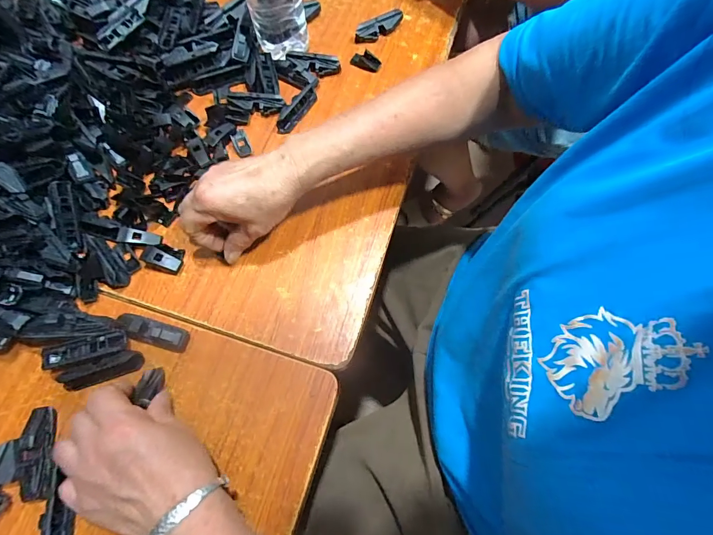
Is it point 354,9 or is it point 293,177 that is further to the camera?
point 354,9

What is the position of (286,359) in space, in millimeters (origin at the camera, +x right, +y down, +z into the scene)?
(-68, 88, 359)

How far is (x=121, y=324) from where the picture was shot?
367 mm

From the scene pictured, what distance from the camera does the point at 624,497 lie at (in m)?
0.18

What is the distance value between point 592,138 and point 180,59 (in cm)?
47.3

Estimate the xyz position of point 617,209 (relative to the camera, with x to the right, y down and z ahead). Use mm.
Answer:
(144, -33, 203)

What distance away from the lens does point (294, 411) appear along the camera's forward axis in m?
0.35

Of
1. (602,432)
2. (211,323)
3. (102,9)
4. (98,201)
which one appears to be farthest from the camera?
(102,9)

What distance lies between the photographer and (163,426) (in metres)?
0.28

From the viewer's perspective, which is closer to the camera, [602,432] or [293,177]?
[602,432]

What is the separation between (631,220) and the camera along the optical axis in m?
0.20

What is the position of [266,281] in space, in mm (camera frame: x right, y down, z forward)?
(-94, 14, 389)

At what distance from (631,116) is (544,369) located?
0.16 metres

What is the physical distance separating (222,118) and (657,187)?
44.0cm

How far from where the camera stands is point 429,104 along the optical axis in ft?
1.06

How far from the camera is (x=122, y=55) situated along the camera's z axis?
1.592 feet

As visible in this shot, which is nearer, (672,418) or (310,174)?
(672,418)

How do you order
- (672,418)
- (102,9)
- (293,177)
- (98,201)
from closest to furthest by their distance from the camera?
(672,418)
(293,177)
(98,201)
(102,9)

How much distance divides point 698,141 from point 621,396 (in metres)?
0.13

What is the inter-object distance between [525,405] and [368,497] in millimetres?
237

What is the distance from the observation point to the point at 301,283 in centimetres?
38.7

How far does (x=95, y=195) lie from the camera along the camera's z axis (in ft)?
1.35

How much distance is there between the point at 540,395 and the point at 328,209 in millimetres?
276
